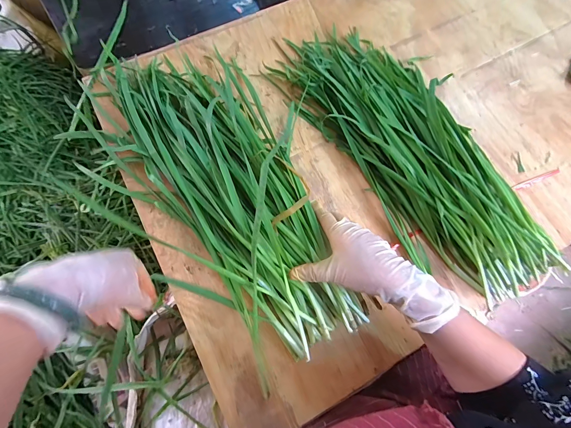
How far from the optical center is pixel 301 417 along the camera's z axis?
1.124ft

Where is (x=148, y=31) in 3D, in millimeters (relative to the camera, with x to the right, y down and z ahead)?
(-257, -344, 560)

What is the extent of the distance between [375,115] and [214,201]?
0.858 ft

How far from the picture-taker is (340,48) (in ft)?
1.700

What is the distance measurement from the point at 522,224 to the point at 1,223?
1057mm

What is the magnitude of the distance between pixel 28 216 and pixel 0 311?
2.221 feet

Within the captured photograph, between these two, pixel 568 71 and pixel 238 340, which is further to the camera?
pixel 568 71

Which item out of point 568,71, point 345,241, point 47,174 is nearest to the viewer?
point 345,241

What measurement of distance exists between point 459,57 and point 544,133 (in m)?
0.192

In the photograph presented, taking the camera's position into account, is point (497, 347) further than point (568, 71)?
No

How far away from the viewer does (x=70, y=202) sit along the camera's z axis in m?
0.689

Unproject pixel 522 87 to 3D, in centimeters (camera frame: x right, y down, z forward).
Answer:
(41.1, -22.0, 51.8)

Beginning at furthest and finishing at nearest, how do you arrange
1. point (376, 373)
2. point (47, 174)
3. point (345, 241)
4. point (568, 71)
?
point (47, 174)
point (568, 71)
point (376, 373)
point (345, 241)

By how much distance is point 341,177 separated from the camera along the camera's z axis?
446 mm

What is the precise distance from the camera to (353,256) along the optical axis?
314 millimetres

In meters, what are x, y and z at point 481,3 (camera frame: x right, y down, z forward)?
(0.381, -0.408, 0.579)

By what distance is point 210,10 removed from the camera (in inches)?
23.00

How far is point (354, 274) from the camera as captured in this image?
1.007 feet

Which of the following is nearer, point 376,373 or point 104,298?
point 104,298

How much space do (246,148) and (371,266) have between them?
214 millimetres

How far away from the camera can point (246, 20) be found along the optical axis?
1.812 feet

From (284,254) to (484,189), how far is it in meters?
0.268

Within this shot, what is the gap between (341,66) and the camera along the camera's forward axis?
485 mm
